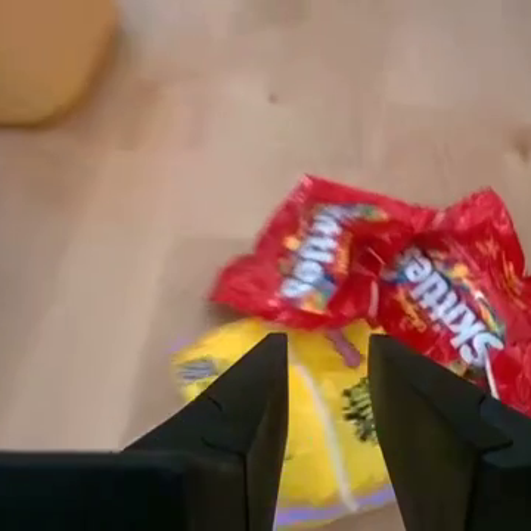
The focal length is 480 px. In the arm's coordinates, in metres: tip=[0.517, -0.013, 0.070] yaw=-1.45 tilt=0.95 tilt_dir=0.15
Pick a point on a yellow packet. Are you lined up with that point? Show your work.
Yellow packet: at (319, 421)
Spot straight below the gripper: (331, 428)
Error right in the image ~ -0.004 m
Error up in the image ~ 0.002 m
Image right, in the arm's axes = (cos(yaw), sin(yaw)) = (cos(-1.45), sin(-1.45)) = (0.121, -0.993)
Image up, in the arm's axes = (-sin(yaw), cos(yaw)) = (0.993, 0.121)
Move = error right * image right + error up * image up = -0.004 * (0.121, -0.993) + 0.002 * (0.993, 0.121) = (0.002, 0.004) m
Goal = tip + move = (0.517, -0.013) + (0.002, 0.004) = (0.519, -0.009) m
Distance to move = sqrt(0.002**2 + 0.004**2) = 0.004 m
Lined up (within 0.02 m)? 0.004 < 0.02, so yes
